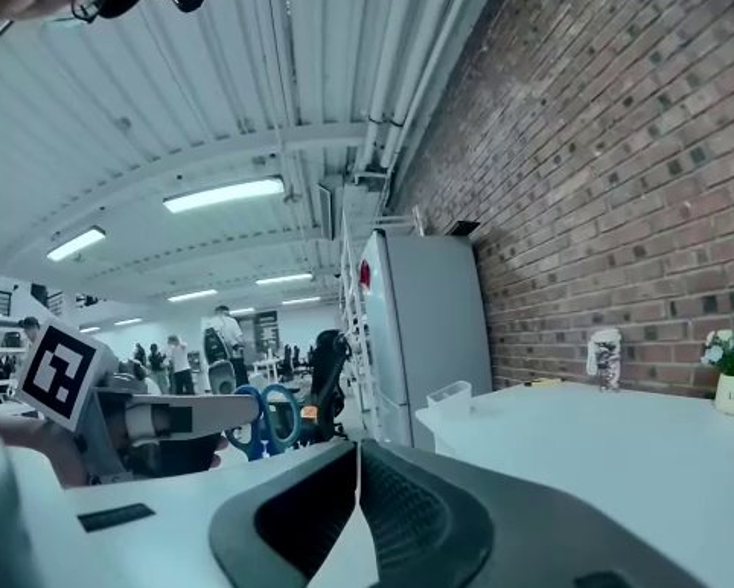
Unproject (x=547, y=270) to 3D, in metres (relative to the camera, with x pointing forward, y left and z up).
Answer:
(0.796, -0.717, 0.113)

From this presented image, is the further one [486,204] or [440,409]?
[486,204]

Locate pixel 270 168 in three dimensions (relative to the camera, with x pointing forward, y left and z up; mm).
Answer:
(2209, 994, 1344)

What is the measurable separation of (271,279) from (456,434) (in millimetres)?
3736

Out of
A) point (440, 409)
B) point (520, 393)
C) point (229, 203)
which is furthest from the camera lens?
point (229, 203)

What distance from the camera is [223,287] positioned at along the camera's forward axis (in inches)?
143.79

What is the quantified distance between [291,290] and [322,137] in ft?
8.231

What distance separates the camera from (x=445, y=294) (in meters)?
1.114

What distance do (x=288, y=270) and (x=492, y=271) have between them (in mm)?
3337

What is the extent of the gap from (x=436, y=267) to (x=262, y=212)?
2744 mm

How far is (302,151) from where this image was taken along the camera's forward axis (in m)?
2.084

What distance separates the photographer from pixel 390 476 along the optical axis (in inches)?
2.81

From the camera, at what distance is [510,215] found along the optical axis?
96.7 centimetres

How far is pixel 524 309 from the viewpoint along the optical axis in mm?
929

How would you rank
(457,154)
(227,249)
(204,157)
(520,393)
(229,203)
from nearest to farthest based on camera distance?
(520,393) → (457,154) → (204,157) → (229,203) → (227,249)

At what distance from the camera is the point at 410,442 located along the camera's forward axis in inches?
36.82

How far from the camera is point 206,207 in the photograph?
8.348 feet

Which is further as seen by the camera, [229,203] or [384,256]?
[229,203]

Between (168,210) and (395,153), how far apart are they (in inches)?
108.96

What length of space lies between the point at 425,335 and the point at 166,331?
4599 millimetres

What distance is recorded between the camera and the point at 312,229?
359.6cm

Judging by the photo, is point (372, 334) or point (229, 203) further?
point (229, 203)

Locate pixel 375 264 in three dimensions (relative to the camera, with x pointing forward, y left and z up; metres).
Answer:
(1.150, -0.042, 0.149)
